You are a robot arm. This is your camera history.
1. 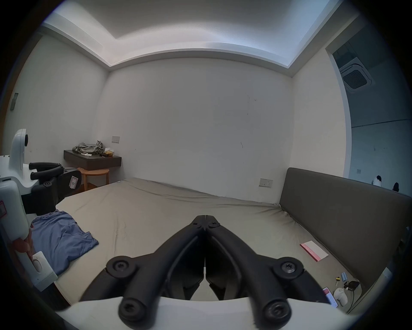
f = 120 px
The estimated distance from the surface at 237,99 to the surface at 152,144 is 4.0 feet.
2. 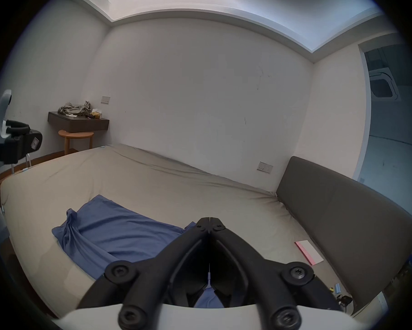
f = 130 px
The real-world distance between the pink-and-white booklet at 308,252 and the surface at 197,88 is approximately 5.4 feet.
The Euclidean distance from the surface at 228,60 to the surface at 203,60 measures 0.9 feet.
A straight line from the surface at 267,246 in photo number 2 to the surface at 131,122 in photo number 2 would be 5.6 feet long.
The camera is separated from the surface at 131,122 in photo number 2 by 4.3 feet.
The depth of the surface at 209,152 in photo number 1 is 4.6 feet.
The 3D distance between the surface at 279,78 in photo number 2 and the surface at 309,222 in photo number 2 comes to 4.9 feet.
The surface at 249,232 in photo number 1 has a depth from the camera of 2.4 feet.
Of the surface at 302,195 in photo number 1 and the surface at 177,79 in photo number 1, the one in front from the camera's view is the surface at 302,195 in photo number 1.
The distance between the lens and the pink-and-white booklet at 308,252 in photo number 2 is 1.6 feet.
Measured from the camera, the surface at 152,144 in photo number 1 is 4.8 feet away.
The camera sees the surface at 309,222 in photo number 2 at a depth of 2.3 feet.
